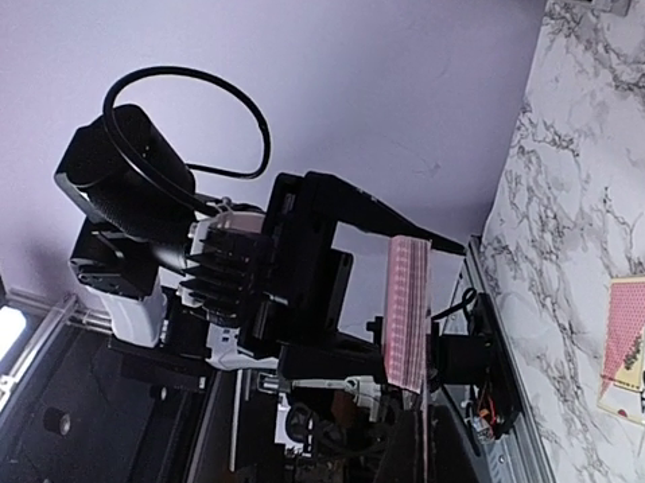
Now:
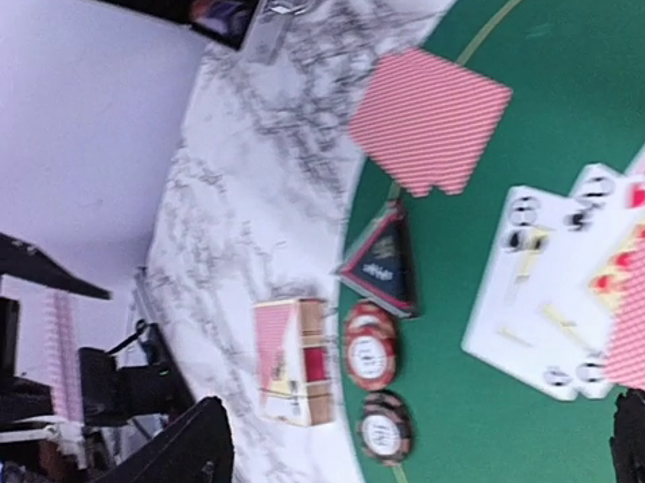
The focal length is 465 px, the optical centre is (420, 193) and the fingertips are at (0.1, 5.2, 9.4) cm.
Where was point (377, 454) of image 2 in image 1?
out of view
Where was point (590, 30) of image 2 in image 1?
out of view
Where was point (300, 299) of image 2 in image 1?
out of view
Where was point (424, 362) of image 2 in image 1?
out of view
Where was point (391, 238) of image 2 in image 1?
out of view
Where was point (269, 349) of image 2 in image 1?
[626, 332]
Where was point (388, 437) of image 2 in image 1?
out of view
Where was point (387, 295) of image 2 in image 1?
out of view
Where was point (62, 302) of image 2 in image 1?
[420, 251]
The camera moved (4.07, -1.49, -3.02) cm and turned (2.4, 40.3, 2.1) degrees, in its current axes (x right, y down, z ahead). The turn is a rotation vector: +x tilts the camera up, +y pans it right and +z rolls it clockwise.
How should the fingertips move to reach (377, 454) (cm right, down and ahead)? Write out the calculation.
In image 1: out of view, so can't triangulate
Depth by eye ≈ 25.2 cm
Right of the camera ≈ -2.6 cm
Down from the camera ≈ 15.9 cm
From the fingertips = (right, down, depth) - fingertips = (-2.6, 15.9, 25.2) - (0.1, 5.2, 9.4) = (-2.7, 10.7, 15.8) cm
Would closing now pinch that exact spot? no
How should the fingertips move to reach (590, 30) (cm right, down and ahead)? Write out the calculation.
In image 1: out of view, so can't triangulate
Depth by eye ≈ 20.8 cm
Right of the camera ≈ 8.4 cm
Down from the camera ≈ -8.0 cm
From the fingertips = (right, down, depth) - fingertips = (8.4, -8.0, 20.8) - (0.1, 5.2, 9.4) = (8.3, -13.2, 11.4) cm
Would closing now pinch that exact spot? no
